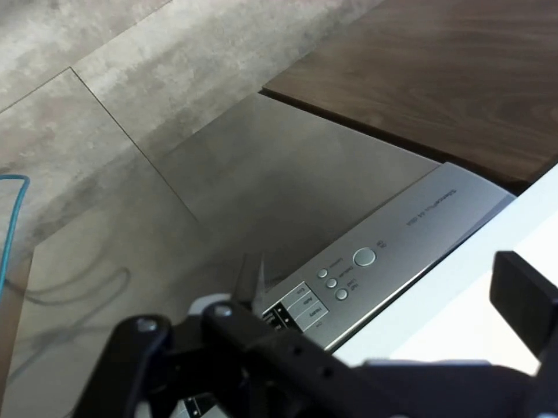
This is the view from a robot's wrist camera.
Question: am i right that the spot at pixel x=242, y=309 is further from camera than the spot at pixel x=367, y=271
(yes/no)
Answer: No.

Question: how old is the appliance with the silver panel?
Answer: i can't tell its age from the photo.

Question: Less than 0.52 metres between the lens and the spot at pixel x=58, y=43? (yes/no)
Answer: No.

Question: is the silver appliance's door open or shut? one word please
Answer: shut

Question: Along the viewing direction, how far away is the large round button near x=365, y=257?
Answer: 0.402 metres.

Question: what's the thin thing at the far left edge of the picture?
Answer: it's a blue-green cable or cord.

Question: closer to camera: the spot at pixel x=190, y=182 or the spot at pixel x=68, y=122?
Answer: The spot at pixel x=190, y=182.

